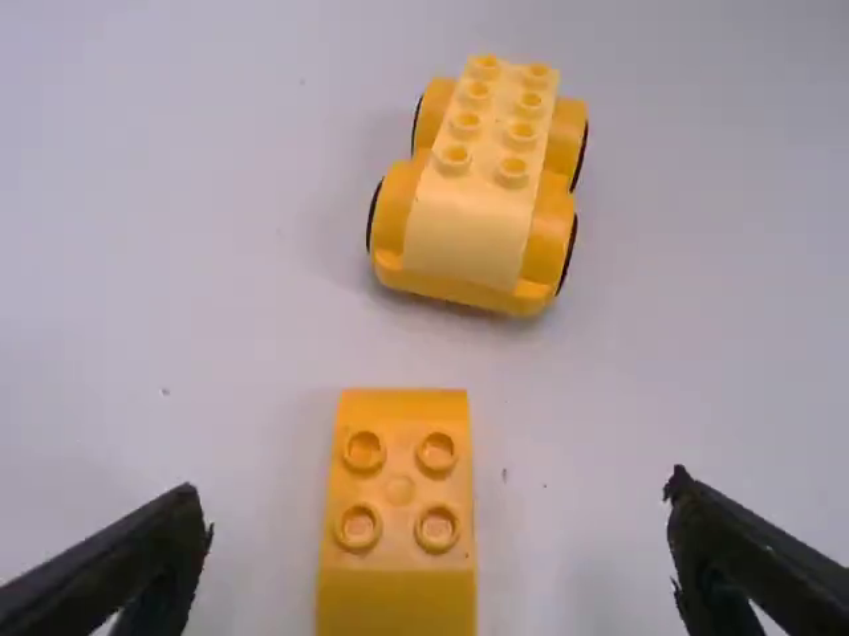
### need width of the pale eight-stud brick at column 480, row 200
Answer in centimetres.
approximately 3.1 cm

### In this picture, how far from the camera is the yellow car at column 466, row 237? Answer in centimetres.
approximately 13.9 cm

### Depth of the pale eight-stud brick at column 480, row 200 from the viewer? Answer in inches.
approximately 5.5 in

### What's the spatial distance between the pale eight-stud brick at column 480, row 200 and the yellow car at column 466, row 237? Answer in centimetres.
approximately 1.1 cm

